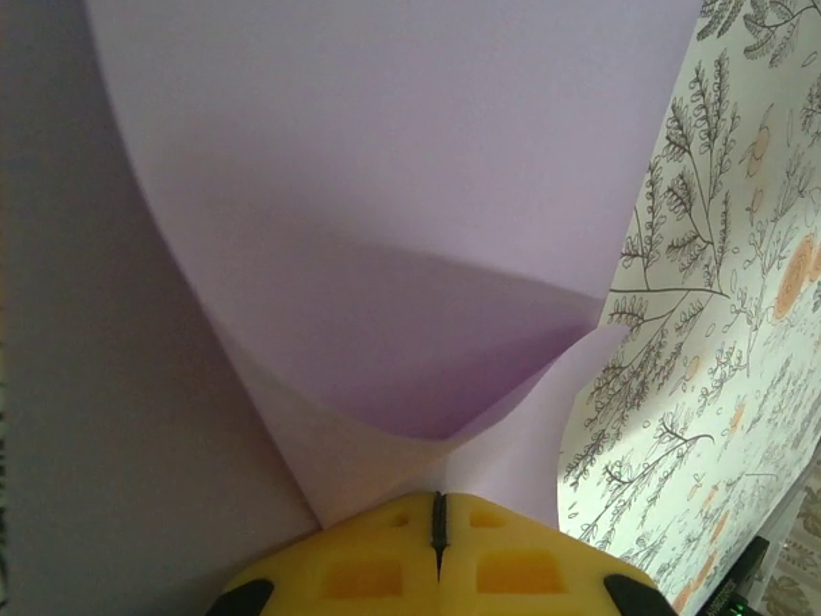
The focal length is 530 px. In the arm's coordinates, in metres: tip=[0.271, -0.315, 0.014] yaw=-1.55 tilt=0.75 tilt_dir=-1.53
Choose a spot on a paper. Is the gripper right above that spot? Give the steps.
Paper: at (390, 188)
Going straight down, the gripper lands at: (429, 513)
Gap right in the image ~ -0.007 m
Gap up in the image ~ 0.058 m
Image right, in the arm's axes = (cos(yaw), sin(yaw)) = (cos(-1.55), sin(-1.55)) = (0.021, -1.000)
Image up, in the arm's axes = (-sin(yaw), cos(yaw)) = (1.000, 0.021)
Move = gap right * image right + gap up * image up = -0.007 * (0.021, -1.000) + 0.058 * (1.000, 0.021) = (0.058, 0.008) m
New position = tip + move = (0.271, -0.315) + (0.058, 0.008) = (0.329, -0.307) m
Length of the move = sqrt(0.058**2 + 0.008**2) = 0.059 m
Lined up (within 0.02 m)? 0.059 >= 0.02, so no
